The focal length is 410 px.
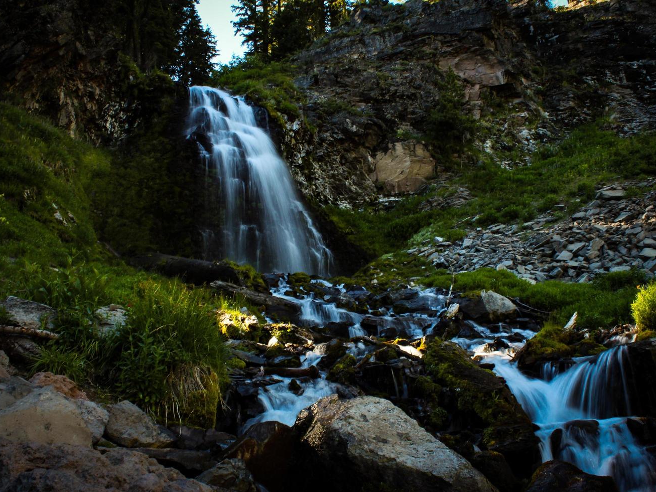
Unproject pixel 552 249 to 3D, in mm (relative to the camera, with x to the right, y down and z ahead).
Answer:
(7297, 107, 13506)

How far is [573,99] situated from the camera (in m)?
29.0

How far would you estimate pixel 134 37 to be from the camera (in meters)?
24.8

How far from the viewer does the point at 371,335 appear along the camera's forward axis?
9328mm

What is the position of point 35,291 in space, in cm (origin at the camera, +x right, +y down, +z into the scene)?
(-391, 61, 543)

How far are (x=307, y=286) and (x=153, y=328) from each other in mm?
8217

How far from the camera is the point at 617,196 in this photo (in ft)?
48.3

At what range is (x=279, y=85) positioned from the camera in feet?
90.9

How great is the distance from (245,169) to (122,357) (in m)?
14.9

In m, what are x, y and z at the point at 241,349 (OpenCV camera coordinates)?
(-1.50, 1.79, 7.09)

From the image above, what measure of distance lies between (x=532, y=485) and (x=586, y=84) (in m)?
34.0

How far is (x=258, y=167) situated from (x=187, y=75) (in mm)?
17546

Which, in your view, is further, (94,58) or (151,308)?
(94,58)

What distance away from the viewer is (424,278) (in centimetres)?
1414

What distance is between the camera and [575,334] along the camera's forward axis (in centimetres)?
774

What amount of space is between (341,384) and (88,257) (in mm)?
8033

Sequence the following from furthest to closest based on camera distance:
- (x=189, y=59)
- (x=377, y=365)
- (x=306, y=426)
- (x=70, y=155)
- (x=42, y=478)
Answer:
1. (x=189, y=59)
2. (x=70, y=155)
3. (x=377, y=365)
4. (x=306, y=426)
5. (x=42, y=478)

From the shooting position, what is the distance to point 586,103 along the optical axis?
28749 millimetres

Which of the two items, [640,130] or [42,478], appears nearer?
[42,478]

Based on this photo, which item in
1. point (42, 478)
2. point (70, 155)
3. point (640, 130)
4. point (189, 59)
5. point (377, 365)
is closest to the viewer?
point (42, 478)

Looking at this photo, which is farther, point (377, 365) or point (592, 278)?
point (592, 278)

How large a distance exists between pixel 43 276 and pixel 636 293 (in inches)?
442

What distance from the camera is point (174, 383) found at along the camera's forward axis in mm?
4833
